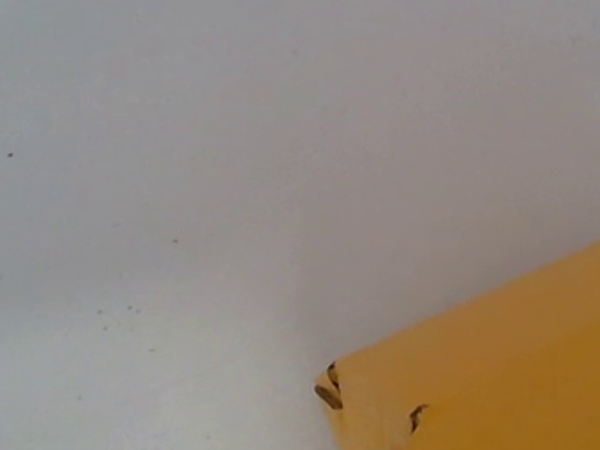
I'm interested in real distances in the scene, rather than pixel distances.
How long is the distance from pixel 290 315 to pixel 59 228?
86 millimetres

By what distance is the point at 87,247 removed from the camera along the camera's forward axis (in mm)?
249

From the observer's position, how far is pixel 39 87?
0.866 feet

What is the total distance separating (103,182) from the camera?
0.835 ft

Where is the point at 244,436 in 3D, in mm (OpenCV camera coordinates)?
(-18, 70, 232)

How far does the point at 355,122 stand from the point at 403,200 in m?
0.035

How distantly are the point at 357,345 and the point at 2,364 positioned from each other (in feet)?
0.384

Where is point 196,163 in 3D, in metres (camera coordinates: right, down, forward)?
(-0.037, -0.022, 0.256)

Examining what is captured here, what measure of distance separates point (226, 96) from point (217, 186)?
35 millimetres

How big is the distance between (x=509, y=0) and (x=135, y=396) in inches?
8.12

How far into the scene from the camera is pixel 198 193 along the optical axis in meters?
0.253

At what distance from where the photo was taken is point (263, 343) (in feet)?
0.786

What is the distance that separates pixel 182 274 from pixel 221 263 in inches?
0.54

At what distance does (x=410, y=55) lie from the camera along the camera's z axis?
267 millimetres

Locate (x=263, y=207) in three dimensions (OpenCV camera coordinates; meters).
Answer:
(-0.012, -0.006, 0.252)

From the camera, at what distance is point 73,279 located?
9.68 inches

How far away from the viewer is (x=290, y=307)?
24.2 cm

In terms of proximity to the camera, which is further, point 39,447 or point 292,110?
point 292,110

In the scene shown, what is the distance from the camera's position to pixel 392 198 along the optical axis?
25.2 cm

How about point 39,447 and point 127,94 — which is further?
point 127,94
